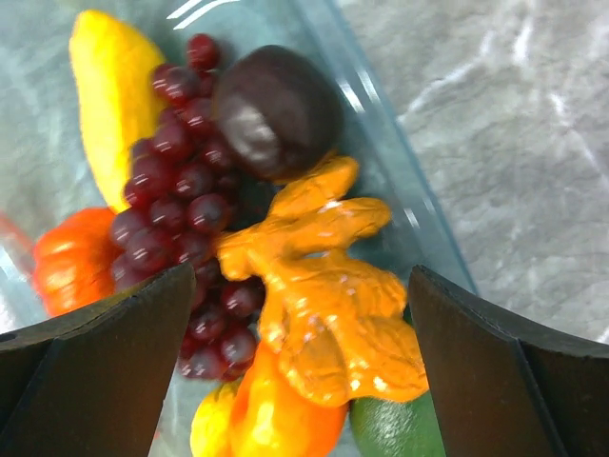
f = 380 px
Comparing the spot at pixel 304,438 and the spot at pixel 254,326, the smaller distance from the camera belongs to the spot at pixel 304,438.
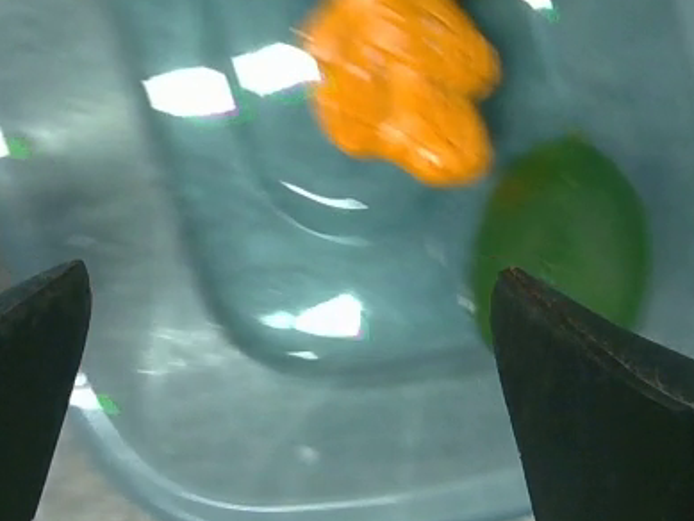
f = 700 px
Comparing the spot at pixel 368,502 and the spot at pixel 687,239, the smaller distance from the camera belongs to the spot at pixel 687,239.
